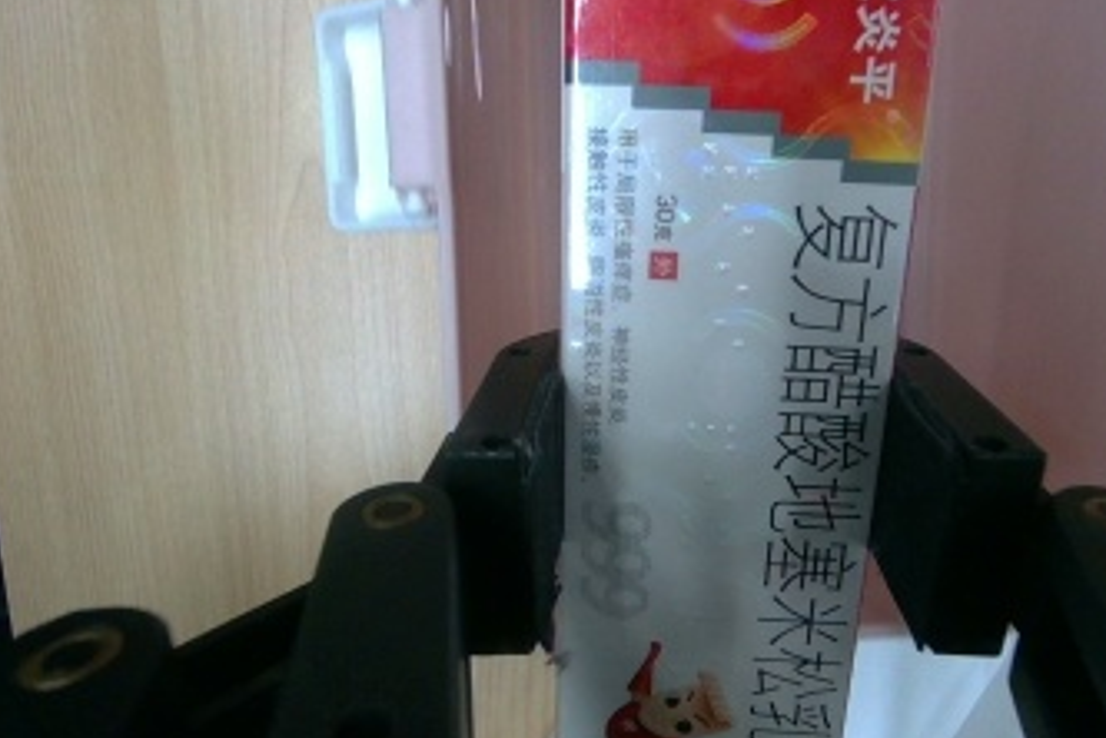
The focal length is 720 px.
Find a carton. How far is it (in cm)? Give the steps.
Location: (738, 340)
Opposite edges: (564, 355), (896, 361)
Apparent size = sqrt((896 - 564)^2 + (361 - 355)^2) = 332 px
Physical size ≈ 3.5 cm
Depth = focal length * physical size / apparent size = 720 * 3.5 / 332 = 7.6 cm
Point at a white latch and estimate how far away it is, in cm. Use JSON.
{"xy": [367, 118], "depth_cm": 14.8}
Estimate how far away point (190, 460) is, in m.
0.266
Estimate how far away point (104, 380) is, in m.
0.261
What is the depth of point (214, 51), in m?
0.246
